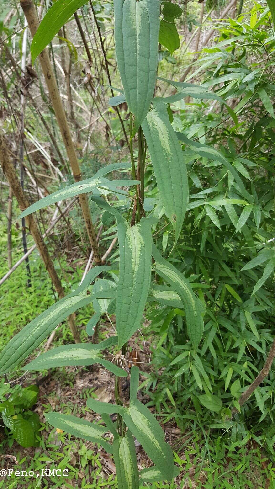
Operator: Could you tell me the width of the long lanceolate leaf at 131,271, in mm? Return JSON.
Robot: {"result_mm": 31}
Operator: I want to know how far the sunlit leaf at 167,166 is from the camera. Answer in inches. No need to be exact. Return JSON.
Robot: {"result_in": 14}
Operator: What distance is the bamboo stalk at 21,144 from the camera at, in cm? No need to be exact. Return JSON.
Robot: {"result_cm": 104}
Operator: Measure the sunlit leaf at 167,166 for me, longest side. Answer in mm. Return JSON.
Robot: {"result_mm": 139}
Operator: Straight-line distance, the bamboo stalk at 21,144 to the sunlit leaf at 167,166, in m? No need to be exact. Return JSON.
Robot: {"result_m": 0.79}
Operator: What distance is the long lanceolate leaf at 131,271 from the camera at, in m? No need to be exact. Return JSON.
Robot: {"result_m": 0.37}
